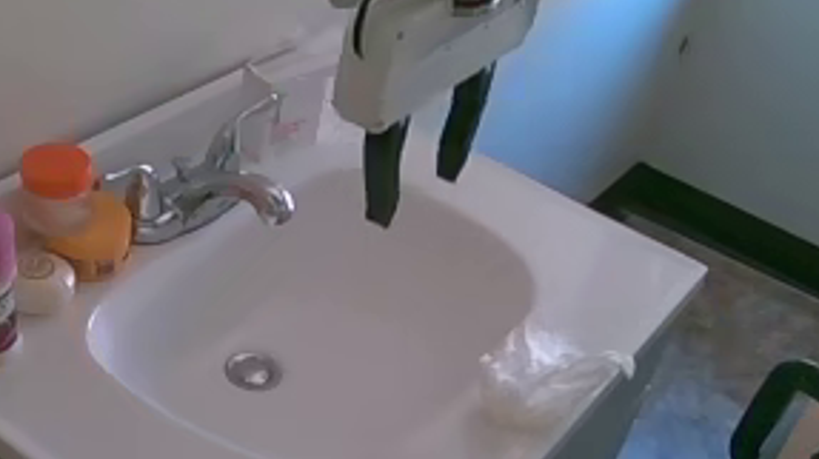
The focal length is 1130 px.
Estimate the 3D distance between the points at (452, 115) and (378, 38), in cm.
17.2
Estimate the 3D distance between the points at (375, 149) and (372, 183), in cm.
3.1
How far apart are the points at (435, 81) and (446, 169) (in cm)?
13.0
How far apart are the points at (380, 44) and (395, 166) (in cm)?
10.9
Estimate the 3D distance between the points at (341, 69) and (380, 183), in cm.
10.8
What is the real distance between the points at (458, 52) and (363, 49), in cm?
9.4
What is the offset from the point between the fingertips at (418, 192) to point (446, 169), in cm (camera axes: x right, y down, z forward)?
2.4, -2.1, 2.2
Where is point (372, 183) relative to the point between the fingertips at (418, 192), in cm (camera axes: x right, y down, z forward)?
-3.7, 0.2, -4.8
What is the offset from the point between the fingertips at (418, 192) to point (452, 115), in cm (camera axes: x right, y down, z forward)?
2.5, -5.6, -0.6
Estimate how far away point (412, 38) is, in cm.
69.1
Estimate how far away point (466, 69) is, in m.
0.768
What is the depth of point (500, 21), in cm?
77.5
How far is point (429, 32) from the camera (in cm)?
70.9
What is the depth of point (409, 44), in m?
0.691
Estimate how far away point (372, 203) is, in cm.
80.7
